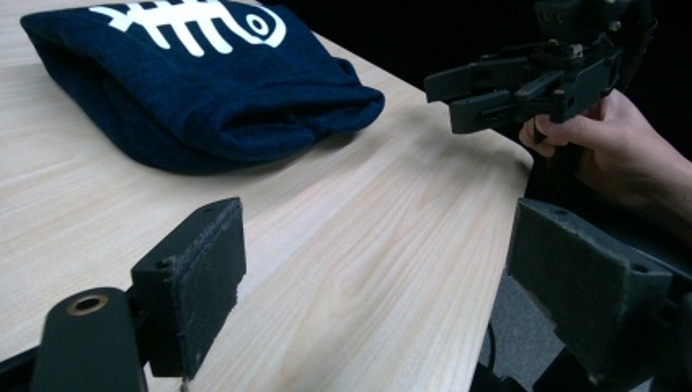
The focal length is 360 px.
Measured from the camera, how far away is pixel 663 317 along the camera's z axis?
0.211 ft

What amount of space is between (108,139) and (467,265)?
9.08 inches

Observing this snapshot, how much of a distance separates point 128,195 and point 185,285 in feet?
0.474

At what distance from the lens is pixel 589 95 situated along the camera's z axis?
9.67 inches

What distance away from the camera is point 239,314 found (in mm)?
155

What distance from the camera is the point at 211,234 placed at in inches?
3.05

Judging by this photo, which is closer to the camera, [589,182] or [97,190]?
[97,190]

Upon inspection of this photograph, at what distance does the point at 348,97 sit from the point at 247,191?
0.358 ft

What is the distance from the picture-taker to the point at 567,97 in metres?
0.233

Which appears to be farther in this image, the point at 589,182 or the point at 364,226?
the point at 589,182

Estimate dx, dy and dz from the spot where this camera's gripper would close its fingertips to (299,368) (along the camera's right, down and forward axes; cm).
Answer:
(-2.9, 6.4, 3.4)

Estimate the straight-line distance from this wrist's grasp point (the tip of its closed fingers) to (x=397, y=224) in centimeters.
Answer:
12.2

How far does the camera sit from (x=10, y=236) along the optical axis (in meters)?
0.148

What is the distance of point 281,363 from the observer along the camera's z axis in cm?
14.6

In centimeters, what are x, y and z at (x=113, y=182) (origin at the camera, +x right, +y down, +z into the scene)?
(-12.3, -0.7, 18.6)

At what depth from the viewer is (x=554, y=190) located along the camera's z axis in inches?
12.44

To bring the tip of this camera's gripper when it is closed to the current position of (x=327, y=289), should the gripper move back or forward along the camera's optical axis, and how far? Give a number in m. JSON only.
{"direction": "forward", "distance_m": 0.065}

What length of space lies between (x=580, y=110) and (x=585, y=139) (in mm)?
36

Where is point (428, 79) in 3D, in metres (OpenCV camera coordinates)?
(0.073, -0.104, 0.314)

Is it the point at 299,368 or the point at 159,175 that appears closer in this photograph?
the point at 299,368

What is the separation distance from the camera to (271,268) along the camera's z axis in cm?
17.7

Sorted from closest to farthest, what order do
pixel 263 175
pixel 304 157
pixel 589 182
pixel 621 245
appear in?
pixel 621 245 < pixel 263 175 < pixel 304 157 < pixel 589 182

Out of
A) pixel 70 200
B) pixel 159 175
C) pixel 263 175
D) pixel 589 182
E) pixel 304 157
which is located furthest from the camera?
pixel 589 182

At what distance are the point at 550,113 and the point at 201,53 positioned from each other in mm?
239

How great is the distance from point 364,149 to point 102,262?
0.192 metres

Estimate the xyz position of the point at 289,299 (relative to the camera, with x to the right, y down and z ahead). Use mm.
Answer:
(-27, 49, 168)

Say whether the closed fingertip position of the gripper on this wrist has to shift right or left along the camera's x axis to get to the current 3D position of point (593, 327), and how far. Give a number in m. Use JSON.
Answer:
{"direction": "right", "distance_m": 0.040}
